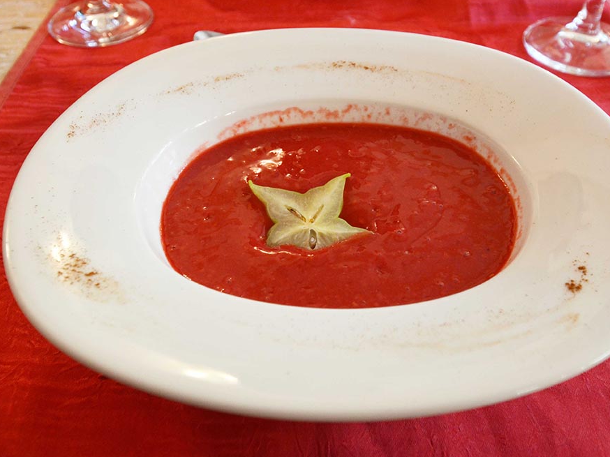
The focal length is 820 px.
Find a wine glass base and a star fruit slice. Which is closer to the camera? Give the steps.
Wine glass base: pixel (581, 49), depth ≈ 51.6 cm
Star fruit slice: pixel (308, 215), depth ≈ 36.3 cm
Comparison: 36.3 < 51.6
Closer: star fruit slice
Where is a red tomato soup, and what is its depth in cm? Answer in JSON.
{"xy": [382, 197], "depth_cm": 37.8}
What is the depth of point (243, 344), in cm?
28.1
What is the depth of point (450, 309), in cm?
29.5
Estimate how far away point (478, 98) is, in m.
0.397
